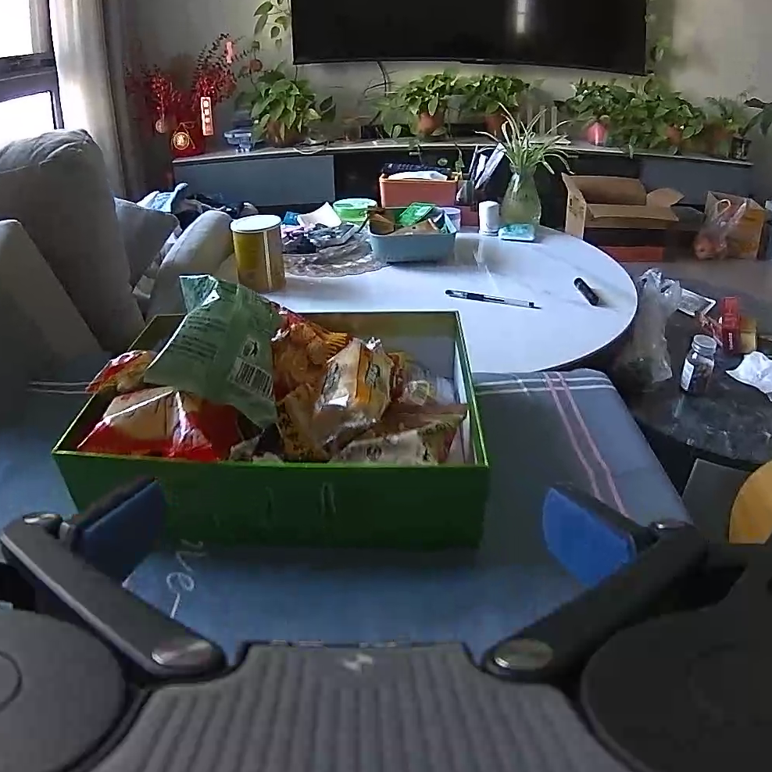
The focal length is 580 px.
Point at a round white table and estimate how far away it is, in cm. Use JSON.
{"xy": [544, 312], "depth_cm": 76.0}
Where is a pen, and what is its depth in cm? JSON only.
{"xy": [493, 299], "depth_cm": 79.4}
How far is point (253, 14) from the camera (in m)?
1.920
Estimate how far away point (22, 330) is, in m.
0.440
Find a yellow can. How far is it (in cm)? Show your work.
Position in the image: (259, 253)
Edges: (234, 257), (283, 252)
Size in pixels = sqrt((283 - 234)^2 + (257 - 252)^2) = 49 px
Physical size: about 7.3 cm
Depth = focal length * physical size / size in pixels = 580 * 7.3 / 49 = 86.4 cm
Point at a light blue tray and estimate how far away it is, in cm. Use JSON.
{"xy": [415, 245], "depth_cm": 91.0}
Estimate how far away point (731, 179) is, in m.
1.981
